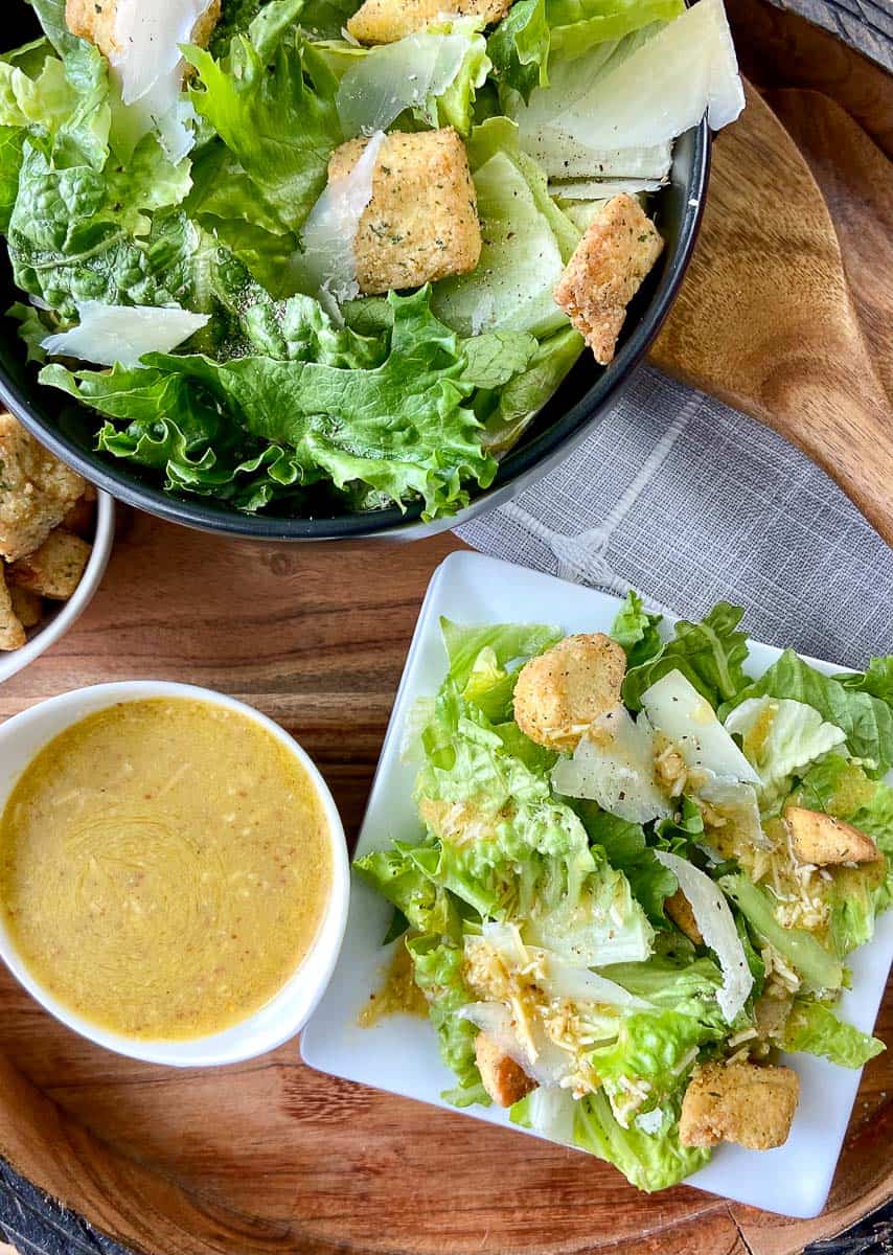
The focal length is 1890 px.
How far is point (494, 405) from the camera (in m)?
0.452
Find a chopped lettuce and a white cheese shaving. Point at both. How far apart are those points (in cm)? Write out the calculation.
Chopped lettuce: pixel (305, 416), depth ≈ 44.6 cm
White cheese shaving: pixel (339, 227), depth ≈ 44.4 cm
Gap in the image plane ≈ 4.5 cm
Depth gap = 44.6 - 44.4 = 0.2 cm
Total distance = √(gap in the image plane² + depth gap²) = √(4.5² + 0.2²) = 4.5 cm
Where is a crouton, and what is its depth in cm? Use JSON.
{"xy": [609, 272], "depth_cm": 43.5}
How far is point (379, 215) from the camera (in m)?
0.442
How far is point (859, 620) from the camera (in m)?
0.584
